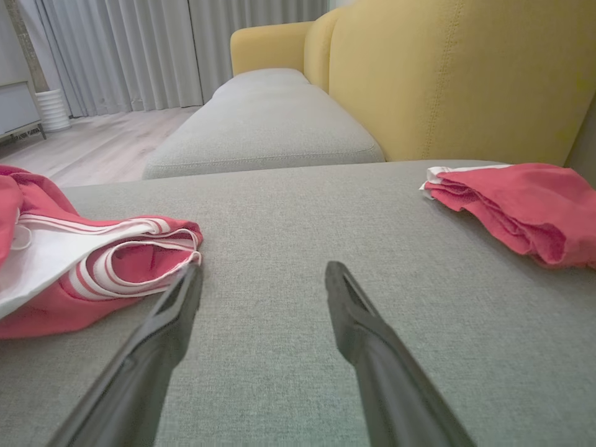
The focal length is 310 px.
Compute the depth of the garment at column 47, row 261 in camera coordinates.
0.19m
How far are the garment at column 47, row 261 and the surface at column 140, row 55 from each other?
4.09m
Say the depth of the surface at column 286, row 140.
0.71m
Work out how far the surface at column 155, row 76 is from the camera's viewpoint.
3.52m
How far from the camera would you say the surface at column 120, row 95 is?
3.56m
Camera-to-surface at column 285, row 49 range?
2.68m
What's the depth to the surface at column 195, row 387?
0.16m
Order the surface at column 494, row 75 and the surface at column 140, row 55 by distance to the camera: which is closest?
the surface at column 494, row 75
